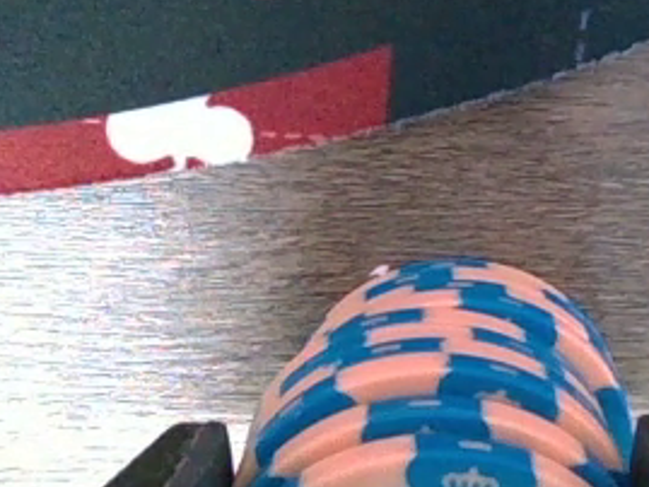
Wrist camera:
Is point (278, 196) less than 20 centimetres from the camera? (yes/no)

Yes.

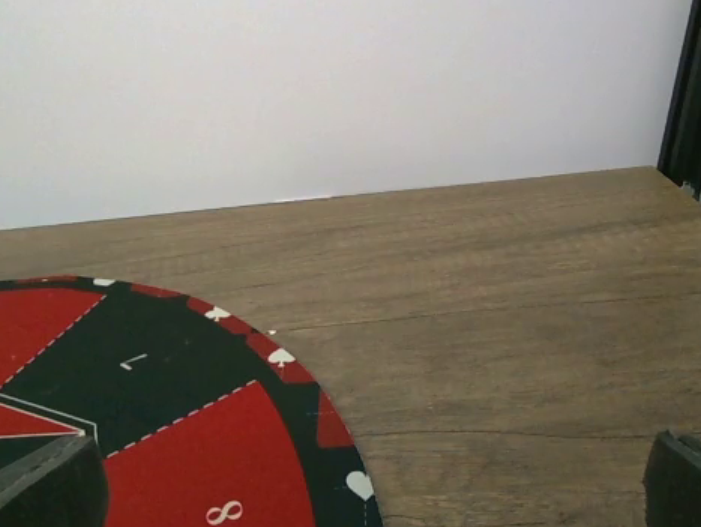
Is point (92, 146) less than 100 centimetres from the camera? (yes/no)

Yes.

